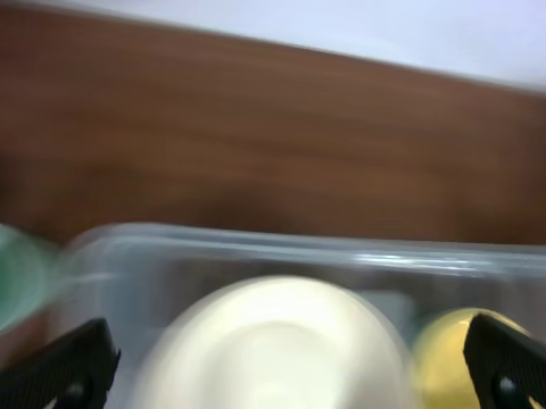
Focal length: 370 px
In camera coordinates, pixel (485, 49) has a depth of 35.4cm.
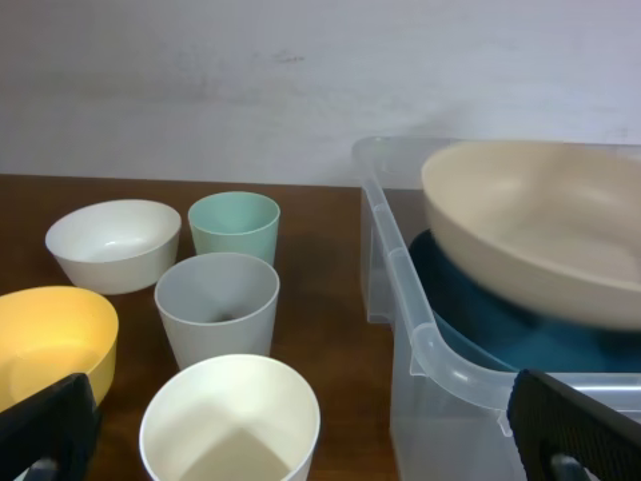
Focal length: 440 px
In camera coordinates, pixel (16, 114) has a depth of 58.9cm.
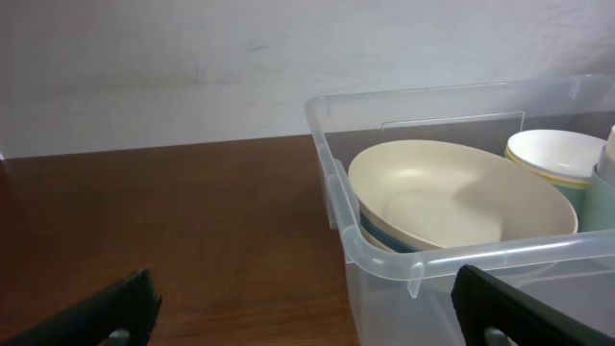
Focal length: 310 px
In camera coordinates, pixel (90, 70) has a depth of 54.8cm.
